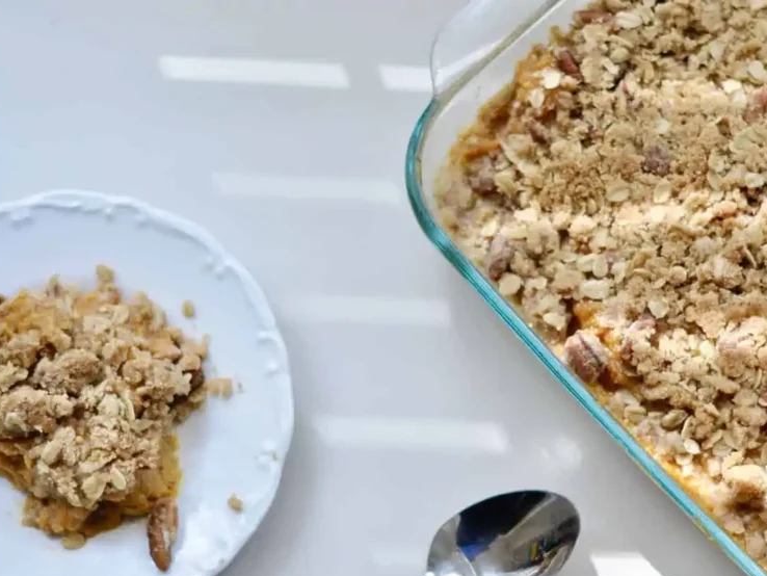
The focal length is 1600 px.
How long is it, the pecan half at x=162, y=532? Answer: The estimate for the length of the pecan half at x=162, y=532 is 0.027 m.
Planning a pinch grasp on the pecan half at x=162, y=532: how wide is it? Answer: The span of the pecan half at x=162, y=532 from edge to edge is 0.011 m.
